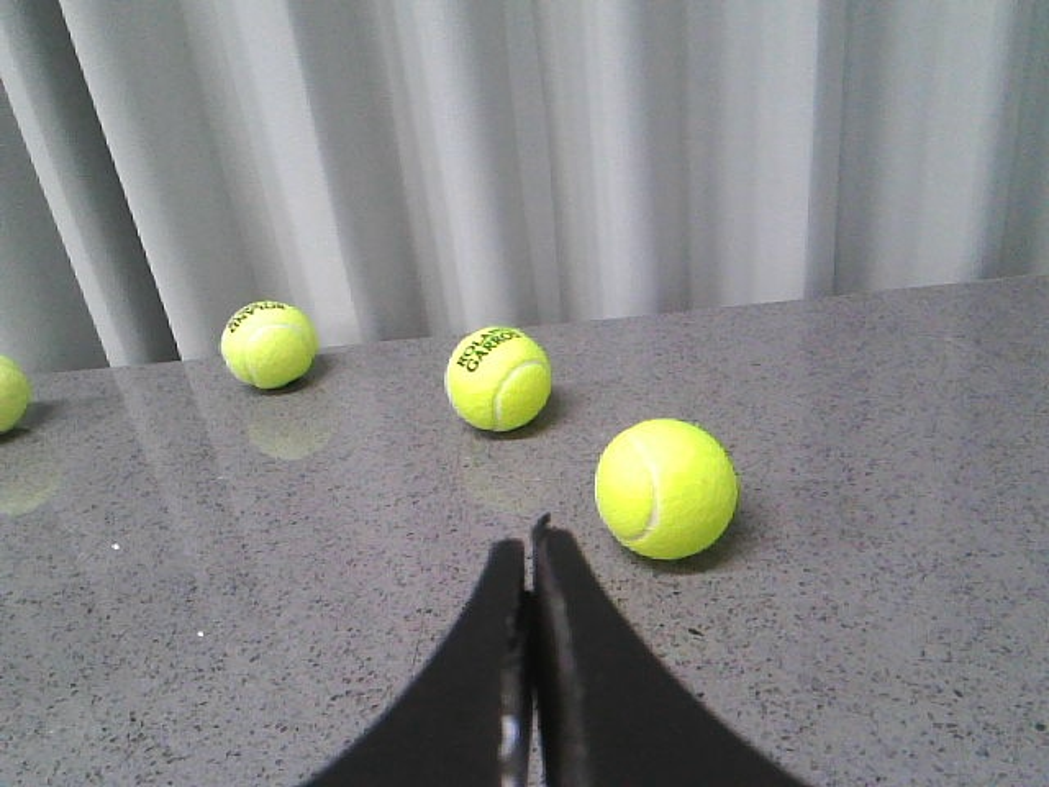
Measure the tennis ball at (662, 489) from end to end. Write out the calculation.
Real span ≈ 6.6 cm
Edge pixels: (595, 489), (738, 489)
Span in pixels = 738 − 595 = 143 px
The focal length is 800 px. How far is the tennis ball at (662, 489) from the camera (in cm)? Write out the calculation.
Depth = focal length × real span / span in pixels = 800 × 6.6 / 143 = 36.9 cm
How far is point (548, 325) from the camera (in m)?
0.69
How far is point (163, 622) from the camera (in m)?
0.40
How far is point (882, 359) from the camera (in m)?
0.55
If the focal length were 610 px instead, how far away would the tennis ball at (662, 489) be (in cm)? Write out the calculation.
Depth = focal length × real span / span in pixels = 610 × 6.6 / 143 = 28.2 cm
